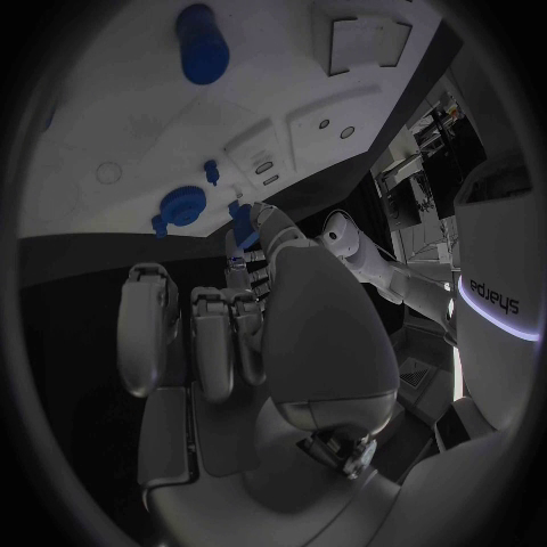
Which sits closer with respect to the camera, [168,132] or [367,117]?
[168,132]

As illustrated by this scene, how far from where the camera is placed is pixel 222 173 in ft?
0.549

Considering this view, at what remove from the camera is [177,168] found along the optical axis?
121mm

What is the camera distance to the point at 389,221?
118.5 centimetres

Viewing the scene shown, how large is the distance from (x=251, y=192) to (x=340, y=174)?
22.8cm

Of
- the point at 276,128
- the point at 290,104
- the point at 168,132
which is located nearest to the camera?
the point at 168,132

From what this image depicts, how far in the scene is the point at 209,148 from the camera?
12.2cm

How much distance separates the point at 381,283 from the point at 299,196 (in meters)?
0.330

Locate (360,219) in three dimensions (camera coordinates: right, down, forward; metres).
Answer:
(0.804, -0.375, 1.180)

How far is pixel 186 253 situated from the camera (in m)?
0.369

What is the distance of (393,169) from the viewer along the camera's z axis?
0.999 m

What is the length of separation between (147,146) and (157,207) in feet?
0.288

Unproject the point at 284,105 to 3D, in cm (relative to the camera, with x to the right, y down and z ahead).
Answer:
(1.4, -12.1, 10.7)

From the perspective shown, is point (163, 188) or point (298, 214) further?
point (298, 214)

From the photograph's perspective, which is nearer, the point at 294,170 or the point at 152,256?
the point at 294,170

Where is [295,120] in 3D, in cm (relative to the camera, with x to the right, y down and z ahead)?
(2.6, -12.2, 12.3)

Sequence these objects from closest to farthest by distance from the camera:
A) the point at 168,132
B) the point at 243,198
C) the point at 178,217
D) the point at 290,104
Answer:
the point at 168,132, the point at 290,104, the point at 178,217, the point at 243,198

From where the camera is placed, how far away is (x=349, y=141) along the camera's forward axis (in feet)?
0.596

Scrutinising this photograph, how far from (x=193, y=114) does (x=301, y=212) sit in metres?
0.489

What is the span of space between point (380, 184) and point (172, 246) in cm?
164.2

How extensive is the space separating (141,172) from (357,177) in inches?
19.40

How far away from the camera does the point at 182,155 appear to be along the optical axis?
0.368 ft

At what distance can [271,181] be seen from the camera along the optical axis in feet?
0.729
